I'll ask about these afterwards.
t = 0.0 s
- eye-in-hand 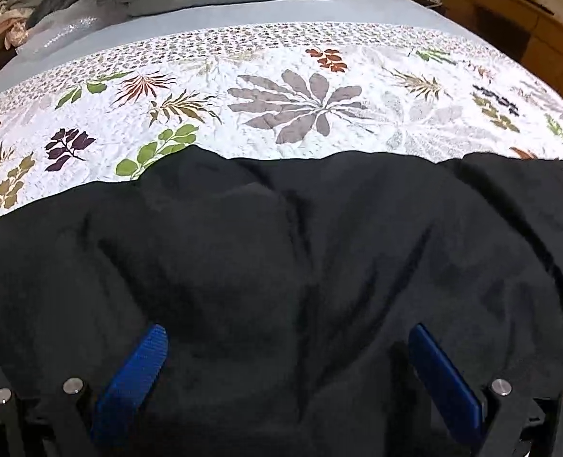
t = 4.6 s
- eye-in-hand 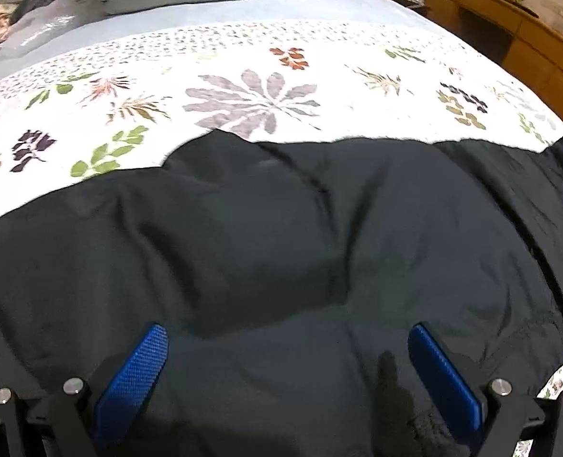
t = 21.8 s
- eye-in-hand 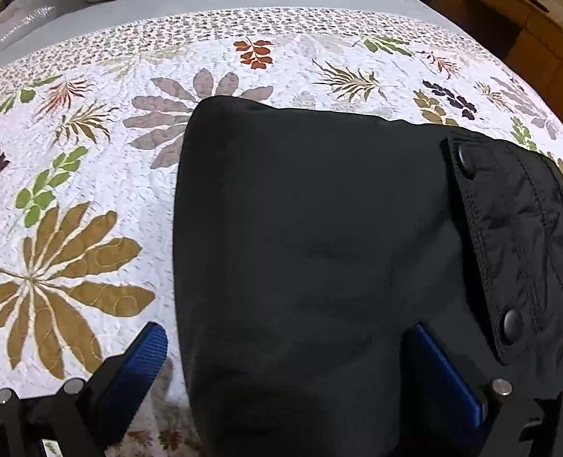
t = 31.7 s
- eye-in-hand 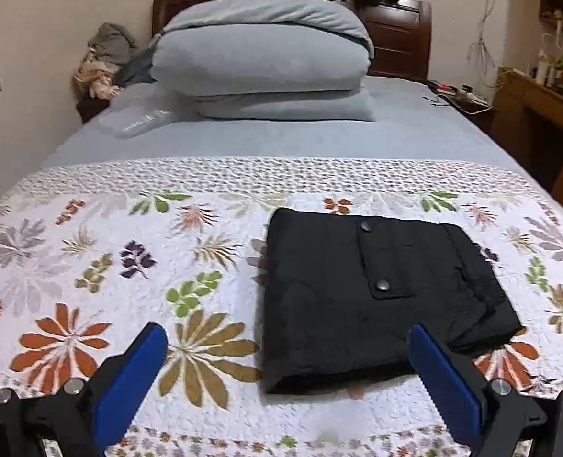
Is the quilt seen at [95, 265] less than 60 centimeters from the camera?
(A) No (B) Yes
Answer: (B)
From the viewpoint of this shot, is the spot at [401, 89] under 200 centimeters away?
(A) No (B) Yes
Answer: (B)
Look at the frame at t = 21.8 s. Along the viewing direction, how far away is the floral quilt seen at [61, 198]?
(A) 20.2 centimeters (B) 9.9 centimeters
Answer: (A)
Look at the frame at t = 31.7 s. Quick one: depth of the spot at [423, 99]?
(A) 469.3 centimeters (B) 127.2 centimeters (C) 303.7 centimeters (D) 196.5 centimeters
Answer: (B)
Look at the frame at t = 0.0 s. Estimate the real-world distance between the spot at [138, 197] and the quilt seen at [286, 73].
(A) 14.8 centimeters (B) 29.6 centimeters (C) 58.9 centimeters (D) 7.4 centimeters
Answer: (B)
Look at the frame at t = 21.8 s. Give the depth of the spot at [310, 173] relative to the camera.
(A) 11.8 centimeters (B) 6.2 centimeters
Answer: (A)
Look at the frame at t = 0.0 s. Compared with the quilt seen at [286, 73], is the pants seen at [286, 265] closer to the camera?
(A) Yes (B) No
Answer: (A)
